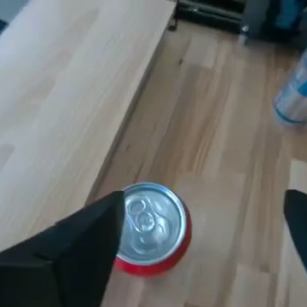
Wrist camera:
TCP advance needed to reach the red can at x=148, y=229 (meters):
0.06
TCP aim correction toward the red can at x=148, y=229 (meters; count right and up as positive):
-0.03, -0.05
